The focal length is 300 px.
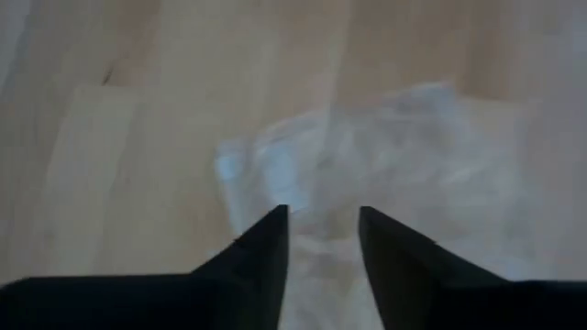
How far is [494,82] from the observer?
0.204m

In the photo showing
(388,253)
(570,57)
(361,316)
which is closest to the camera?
(388,253)

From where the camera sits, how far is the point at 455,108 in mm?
201

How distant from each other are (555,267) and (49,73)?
1.176ft

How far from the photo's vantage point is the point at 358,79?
0.660 ft

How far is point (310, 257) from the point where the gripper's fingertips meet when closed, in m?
0.089

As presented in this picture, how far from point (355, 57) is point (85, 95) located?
182 mm

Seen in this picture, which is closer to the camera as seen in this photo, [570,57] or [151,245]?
[151,245]

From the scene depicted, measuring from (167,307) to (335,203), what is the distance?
163 millimetres

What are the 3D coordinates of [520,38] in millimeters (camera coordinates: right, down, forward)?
(159, -90, 208)

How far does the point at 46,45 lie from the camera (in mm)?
198

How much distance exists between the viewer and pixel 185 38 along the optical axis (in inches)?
7.90

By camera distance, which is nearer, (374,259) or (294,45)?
(374,259)

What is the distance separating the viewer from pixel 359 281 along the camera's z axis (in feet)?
0.618

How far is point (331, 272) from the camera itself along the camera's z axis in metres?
0.189

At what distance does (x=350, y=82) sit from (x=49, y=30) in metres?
0.207

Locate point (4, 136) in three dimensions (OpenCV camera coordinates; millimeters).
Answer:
(-190, -20, 192)

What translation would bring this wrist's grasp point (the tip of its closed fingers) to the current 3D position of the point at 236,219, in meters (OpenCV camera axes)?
(-0.049, 0.015, 0.081)

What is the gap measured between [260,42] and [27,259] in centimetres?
20.4

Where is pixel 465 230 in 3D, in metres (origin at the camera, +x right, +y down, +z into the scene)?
(0.111, 0.042, 0.194)

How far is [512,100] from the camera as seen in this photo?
0.667ft

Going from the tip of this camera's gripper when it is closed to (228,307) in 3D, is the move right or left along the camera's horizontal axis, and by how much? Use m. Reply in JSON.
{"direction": "left", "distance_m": 0.020}

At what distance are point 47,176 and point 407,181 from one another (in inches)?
9.23

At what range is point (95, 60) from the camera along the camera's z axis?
0.197 m

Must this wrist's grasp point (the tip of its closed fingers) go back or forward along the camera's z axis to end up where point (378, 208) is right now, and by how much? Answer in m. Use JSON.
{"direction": "forward", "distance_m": 0.084}

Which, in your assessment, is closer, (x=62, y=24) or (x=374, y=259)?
(x=374, y=259)

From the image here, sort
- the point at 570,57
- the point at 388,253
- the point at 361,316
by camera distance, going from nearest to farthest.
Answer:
the point at 388,253, the point at 361,316, the point at 570,57
